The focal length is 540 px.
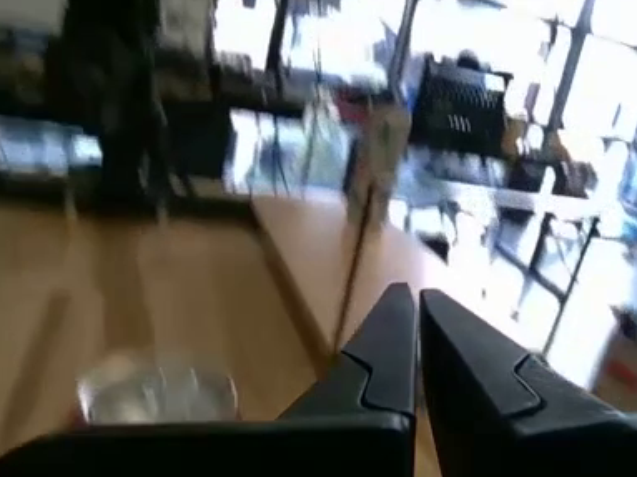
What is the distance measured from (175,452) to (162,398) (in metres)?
0.181

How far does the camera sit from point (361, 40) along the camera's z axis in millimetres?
3461

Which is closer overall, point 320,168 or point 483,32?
point 320,168

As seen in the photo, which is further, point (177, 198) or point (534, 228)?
point (534, 228)

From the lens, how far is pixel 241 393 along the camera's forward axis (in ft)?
1.364

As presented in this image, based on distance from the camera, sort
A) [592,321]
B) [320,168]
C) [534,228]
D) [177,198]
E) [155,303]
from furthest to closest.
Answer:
1. [534,228]
2. [320,168]
3. [592,321]
4. [177,198]
5. [155,303]

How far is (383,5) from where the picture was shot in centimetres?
341.4

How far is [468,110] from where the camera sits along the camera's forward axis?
2.433m

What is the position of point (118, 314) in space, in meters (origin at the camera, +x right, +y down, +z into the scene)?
(-0.172, 0.066, 0.495)

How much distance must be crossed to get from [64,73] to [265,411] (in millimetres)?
278

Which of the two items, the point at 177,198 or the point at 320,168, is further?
the point at 320,168

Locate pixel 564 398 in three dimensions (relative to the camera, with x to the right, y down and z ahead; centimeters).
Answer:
(2.9, 1.9, 6.1)

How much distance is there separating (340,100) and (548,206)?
160.5cm

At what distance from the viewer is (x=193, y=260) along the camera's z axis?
63.4cm

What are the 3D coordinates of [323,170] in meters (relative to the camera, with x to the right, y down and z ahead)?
(0.038, -0.401, 3.173)

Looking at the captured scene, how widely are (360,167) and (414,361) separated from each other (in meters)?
0.618

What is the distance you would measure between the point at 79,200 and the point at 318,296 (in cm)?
37.8

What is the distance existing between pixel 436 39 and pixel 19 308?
361.7 centimetres

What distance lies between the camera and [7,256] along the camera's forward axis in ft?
1.843

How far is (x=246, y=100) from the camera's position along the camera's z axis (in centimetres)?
113.8

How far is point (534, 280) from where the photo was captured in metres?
3.337

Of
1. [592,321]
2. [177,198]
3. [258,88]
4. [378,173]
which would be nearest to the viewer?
[378,173]

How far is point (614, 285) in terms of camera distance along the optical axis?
338.6 cm
